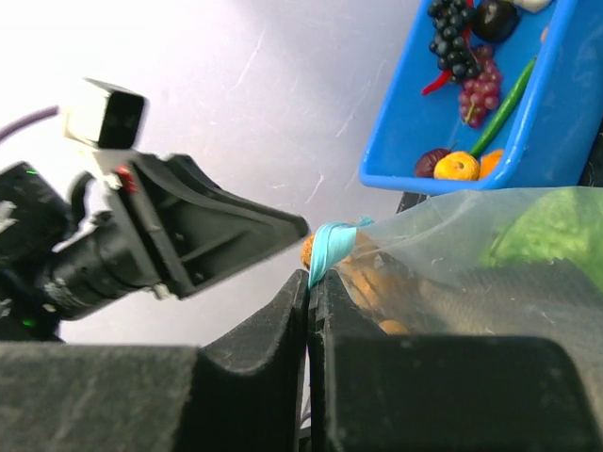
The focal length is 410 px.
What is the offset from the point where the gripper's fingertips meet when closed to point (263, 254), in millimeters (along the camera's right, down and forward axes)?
(-29, 1, 126)

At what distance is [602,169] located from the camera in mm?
384

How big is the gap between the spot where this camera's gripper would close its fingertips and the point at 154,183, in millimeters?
171

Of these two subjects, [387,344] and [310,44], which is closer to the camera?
[387,344]

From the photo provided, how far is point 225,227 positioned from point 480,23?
520 mm

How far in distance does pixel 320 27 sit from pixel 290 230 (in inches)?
20.58

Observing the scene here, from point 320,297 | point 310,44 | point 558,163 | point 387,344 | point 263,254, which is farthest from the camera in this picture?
point 310,44

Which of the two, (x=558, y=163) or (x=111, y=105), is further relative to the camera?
(x=558, y=163)

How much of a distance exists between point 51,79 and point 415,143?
530 mm

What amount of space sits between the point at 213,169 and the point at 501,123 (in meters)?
0.44

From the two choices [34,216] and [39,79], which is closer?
[34,216]

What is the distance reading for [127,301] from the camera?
2.217ft

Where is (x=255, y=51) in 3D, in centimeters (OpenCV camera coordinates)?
(-7.1, -27.7, 65.6)

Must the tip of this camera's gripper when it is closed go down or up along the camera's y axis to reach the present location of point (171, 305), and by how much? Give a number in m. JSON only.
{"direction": "down", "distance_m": 0.114}

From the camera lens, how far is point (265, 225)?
274mm

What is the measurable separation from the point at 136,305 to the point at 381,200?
45.9 cm

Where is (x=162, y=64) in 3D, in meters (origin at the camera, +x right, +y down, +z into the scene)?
(-0.205, -0.241, 0.626)

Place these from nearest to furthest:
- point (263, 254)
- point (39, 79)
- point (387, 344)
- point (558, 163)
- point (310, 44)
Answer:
1. point (387, 344)
2. point (263, 254)
3. point (558, 163)
4. point (39, 79)
5. point (310, 44)

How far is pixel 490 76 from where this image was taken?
0.56 meters

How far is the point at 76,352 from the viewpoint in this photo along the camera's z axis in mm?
36

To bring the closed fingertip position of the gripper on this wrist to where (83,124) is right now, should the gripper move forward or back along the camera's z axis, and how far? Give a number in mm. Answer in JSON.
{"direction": "forward", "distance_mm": 131}

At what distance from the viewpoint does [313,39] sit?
67.5cm

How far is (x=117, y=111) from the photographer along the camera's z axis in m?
0.29

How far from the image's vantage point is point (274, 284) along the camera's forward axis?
73.5 centimetres

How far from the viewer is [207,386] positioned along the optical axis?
43mm

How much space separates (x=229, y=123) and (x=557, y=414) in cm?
67.5

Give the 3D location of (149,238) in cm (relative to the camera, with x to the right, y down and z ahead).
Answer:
(-10.0, 0.8, 27.8)
